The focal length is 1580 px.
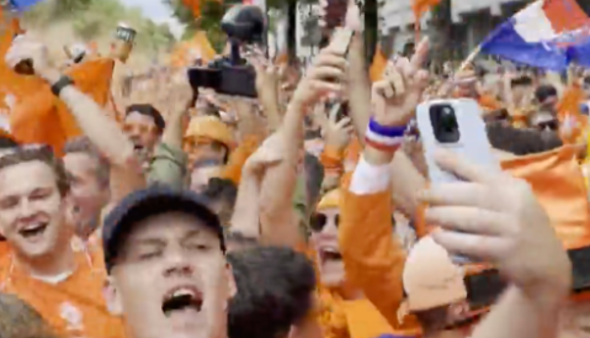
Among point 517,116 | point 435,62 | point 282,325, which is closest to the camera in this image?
point 282,325

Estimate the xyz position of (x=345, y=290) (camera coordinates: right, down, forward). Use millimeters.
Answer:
(158, 380, 4972)

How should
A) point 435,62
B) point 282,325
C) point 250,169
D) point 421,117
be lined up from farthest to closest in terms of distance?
point 435,62
point 250,169
point 282,325
point 421,117

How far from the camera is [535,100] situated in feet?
45.3

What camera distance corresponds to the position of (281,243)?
457 centimetres

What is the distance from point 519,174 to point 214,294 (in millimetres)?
611

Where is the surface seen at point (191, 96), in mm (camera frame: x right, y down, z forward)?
(-467, -325, 7133)

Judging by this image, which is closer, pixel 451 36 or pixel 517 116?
pixel 517 116

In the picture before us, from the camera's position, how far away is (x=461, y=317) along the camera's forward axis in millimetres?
3372

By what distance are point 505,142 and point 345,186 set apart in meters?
0.76

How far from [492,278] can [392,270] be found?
206cm

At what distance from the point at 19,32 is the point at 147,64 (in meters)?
16.3

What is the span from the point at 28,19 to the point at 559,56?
12.5 ft

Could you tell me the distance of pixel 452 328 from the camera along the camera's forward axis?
3554mm

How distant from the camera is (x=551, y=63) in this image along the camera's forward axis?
10529mm

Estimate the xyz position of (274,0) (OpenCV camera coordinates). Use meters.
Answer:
(-0.40, -3.18, 29.92)

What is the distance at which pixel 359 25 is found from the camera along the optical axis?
16.0 ft

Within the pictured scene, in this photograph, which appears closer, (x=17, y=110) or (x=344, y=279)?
(x=344, y=279)

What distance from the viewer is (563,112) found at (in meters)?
11.2

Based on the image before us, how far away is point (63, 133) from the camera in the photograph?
7.07 metres

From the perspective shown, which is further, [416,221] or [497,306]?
[416,221]

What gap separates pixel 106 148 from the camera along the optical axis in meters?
5.58

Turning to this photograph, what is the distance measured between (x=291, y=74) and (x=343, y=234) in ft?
32.6
